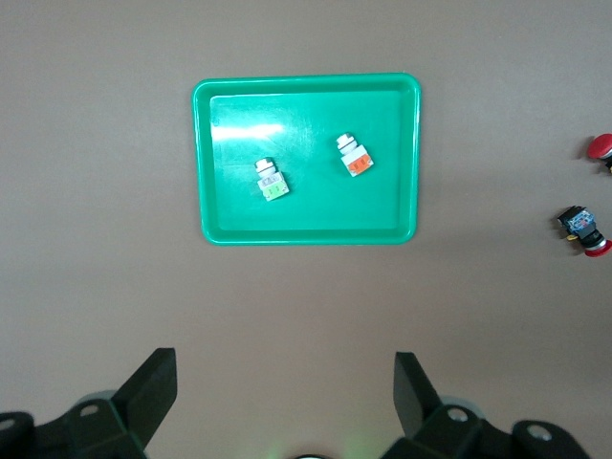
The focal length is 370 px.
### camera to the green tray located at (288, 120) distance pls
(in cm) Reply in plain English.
Looks like 57.1 centimeters.

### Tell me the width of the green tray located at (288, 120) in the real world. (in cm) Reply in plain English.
33.7 centimeters

